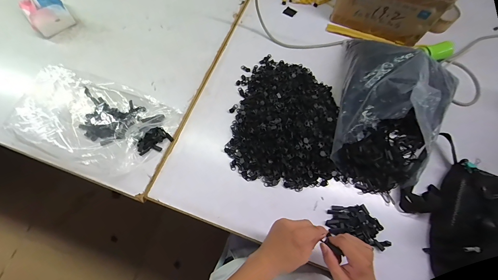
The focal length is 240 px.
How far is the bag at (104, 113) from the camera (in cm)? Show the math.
Opposite edges: (15, 105), (156, 151)
Real size ≈ 33.9 cm
Apparent size = sqrt((156 - 15)^2 + (151 - 105)^2) = 148 px
Distance from the camera = focal length * real size / apparent size = 240 * 33.9 / 148 = 55.0 cm
